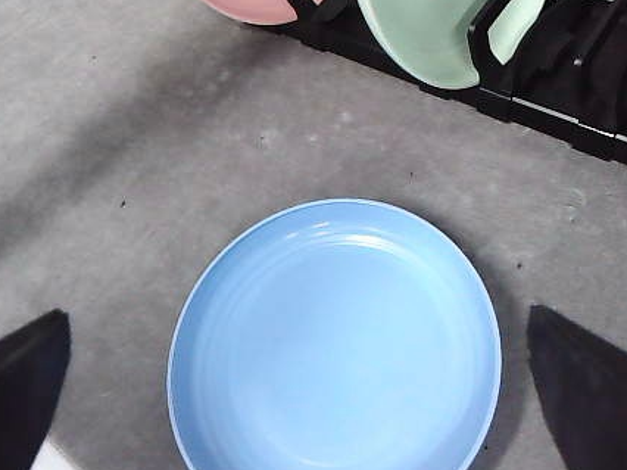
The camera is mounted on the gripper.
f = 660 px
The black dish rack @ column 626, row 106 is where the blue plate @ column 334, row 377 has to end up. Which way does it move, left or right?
Right
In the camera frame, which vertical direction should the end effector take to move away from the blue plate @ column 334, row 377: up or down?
Up
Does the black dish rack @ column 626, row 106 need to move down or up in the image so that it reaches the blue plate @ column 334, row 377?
Down
